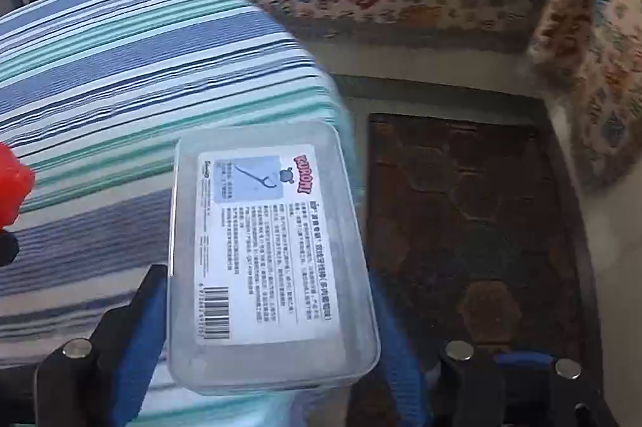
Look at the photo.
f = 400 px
(1) Wider than 0.1 m? I mean the label seen at (265, 274).
Solution: no
